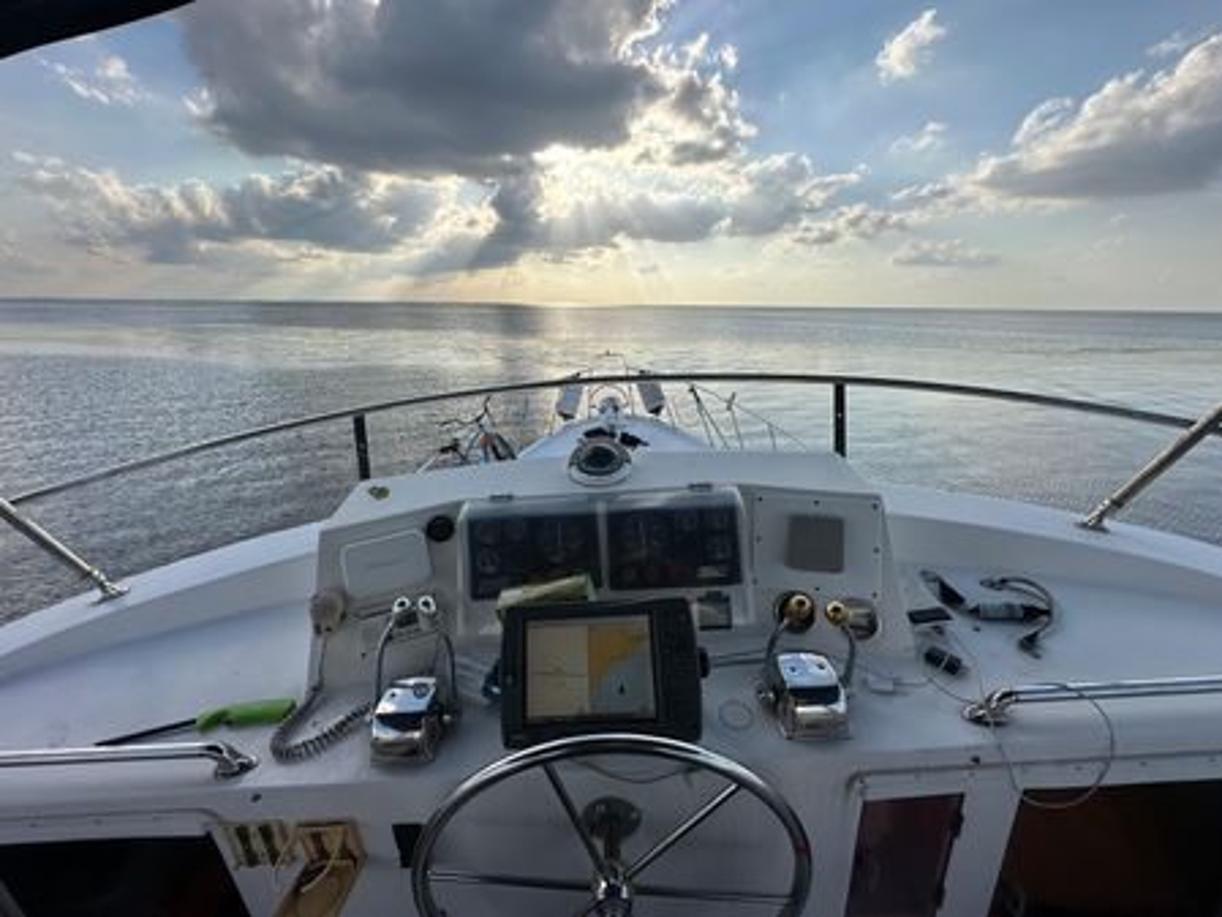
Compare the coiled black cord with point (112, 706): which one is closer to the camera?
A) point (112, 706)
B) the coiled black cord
B) the coiled black cord
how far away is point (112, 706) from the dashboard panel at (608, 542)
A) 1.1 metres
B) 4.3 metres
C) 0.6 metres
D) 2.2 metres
A) 1.1 metres
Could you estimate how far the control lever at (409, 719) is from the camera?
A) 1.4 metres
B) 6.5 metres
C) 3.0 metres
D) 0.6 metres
A) 1.4 metres
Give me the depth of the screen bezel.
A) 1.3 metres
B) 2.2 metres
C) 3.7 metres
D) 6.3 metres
A) 1.3 metres
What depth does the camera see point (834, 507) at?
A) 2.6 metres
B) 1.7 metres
B) 1.7 metres
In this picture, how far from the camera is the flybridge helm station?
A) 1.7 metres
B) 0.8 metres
A) 1.7 metres
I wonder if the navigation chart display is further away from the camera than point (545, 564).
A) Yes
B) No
B) No
